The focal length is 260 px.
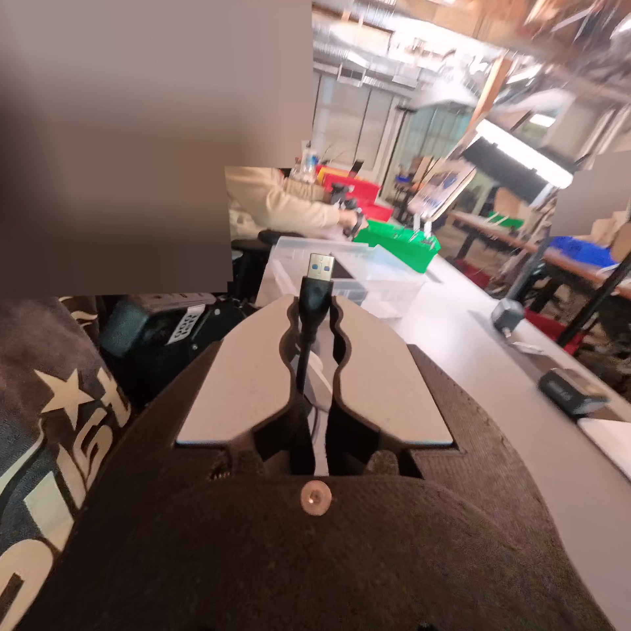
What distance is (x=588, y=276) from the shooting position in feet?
5.082

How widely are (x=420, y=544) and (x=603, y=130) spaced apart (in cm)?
687.8

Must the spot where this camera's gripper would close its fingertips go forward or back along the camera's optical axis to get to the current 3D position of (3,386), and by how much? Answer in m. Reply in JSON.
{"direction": "forward", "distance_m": 0.031}

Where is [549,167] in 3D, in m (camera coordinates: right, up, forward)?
(0.577, 0.364, 0.653)

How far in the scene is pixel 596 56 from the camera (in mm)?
3479

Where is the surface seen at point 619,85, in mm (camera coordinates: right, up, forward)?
(4587, 3463, 3988)

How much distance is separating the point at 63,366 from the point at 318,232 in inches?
36.68

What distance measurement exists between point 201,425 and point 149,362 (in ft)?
0.904

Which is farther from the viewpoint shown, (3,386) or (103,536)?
(3,386)

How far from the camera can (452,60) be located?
4.805 meters

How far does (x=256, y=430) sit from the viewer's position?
0.066 meters

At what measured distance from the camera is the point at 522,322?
747 millimetres

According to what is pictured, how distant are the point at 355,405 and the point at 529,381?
24.35 inches

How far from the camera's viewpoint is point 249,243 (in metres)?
0.972

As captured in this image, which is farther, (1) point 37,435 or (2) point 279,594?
(1) point 37,435

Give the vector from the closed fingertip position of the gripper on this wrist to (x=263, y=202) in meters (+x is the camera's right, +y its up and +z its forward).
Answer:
(-0.167, 0.357, 0.710)

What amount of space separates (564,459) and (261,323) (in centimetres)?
51.0

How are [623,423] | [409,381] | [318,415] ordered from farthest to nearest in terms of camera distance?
[623,423] > [318,415] > [409,381]

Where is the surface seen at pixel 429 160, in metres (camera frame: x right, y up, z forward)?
(1.437, 1.961, 3.351)

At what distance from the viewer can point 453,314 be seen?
0.714m

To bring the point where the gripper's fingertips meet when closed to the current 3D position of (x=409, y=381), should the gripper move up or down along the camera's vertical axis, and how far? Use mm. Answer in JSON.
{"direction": "down", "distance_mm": 28}

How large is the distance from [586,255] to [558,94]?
4.734m

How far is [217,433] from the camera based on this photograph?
6.5cm

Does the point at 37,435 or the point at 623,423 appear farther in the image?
the point at 623,423

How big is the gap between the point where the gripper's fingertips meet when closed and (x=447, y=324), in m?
0.609

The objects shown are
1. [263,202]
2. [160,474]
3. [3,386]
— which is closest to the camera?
[160,474]

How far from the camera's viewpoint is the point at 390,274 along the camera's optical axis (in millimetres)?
686
